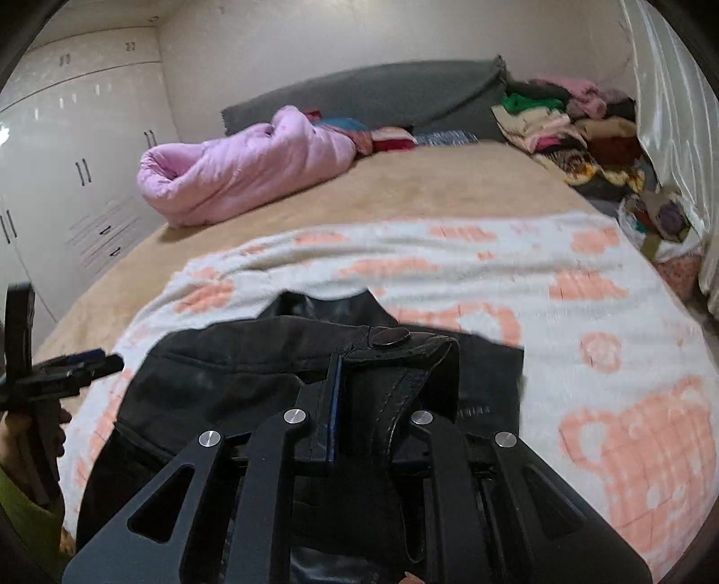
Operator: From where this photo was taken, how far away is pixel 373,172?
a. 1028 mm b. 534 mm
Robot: a. 1028 mm
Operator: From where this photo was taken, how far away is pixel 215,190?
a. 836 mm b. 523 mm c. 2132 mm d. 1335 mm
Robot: a. 836 mm
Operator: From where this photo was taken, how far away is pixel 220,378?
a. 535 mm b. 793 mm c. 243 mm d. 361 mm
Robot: c. 243 mm
